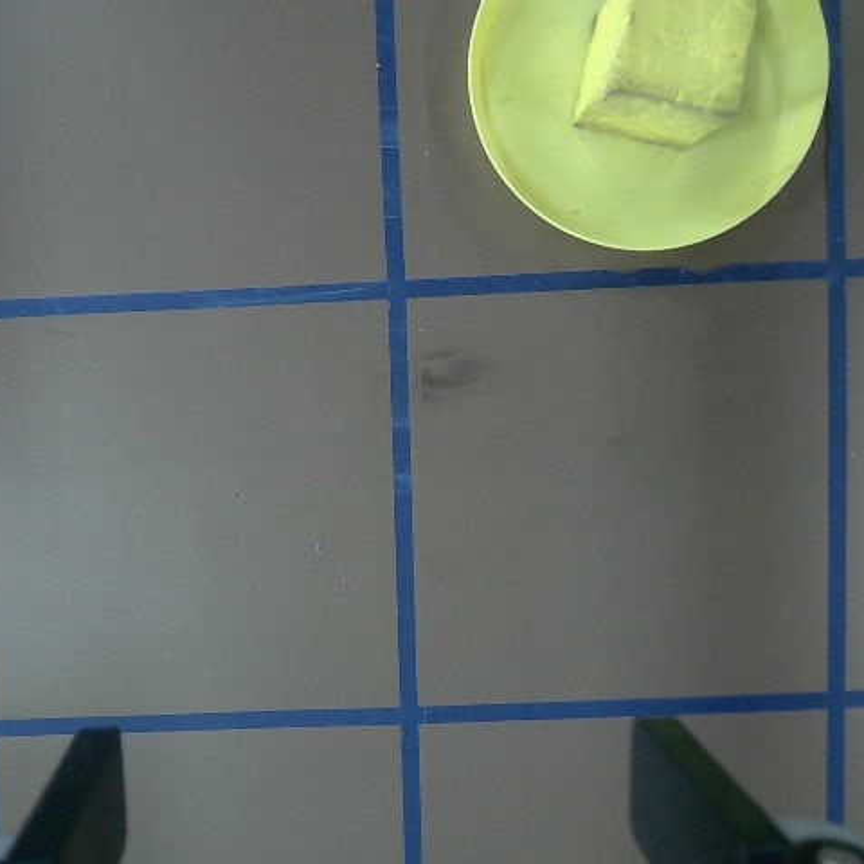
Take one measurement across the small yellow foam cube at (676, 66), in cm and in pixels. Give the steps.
Actual size ≈ 7.6 cm
Endpoints: (588, 51), (744, 78)
Size in pixels = √((744 − 588)² + (78 − 51)²) = 158 px
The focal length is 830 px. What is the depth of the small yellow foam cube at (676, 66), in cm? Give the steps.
Depth = focal length × actual size ÷ size in pixels = 830 × 7.6 ÷ 158 = 39.9 cm
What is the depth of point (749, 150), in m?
0.43
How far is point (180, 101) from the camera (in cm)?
44.7
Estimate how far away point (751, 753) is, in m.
0.47
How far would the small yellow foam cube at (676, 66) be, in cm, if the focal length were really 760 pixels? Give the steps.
Depth = focal length × actual size ÷ size in pixels = 760 × 7.6 ÷ 158 = 36.6 cm
